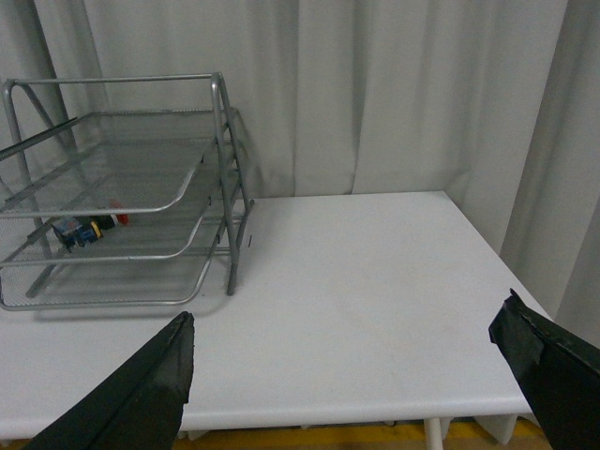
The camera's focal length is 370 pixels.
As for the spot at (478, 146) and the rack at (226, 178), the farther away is the spot at (478, 146).
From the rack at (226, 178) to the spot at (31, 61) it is 38.4cm.
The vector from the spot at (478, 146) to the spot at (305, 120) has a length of 32.8cm.
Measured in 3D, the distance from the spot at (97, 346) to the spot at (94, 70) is 44.3cm.
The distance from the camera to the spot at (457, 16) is 58.2cm.
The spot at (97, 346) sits 43.8cm from the camera.
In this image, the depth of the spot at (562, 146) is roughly 66.8cm.
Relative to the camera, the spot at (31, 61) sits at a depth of 58.4cm.
